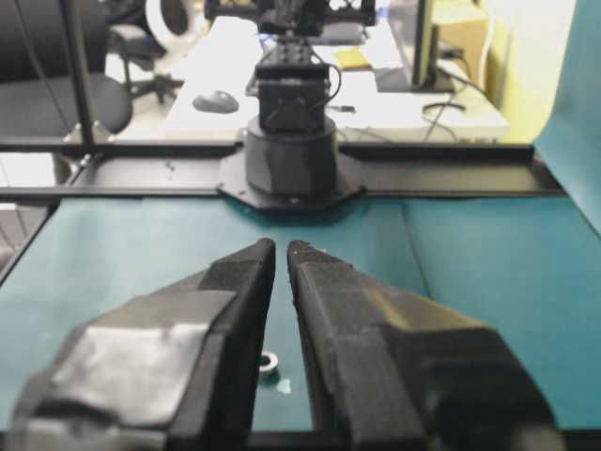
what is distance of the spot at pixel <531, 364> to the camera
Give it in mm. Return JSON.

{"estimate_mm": 519}

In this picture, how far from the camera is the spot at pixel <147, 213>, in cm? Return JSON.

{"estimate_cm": 73.8}

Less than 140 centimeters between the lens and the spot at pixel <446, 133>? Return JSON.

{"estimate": true}

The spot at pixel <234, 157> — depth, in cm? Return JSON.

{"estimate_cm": 83.3}

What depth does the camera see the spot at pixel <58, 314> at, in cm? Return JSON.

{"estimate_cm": 57.4}

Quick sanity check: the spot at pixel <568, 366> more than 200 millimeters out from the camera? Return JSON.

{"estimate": true}

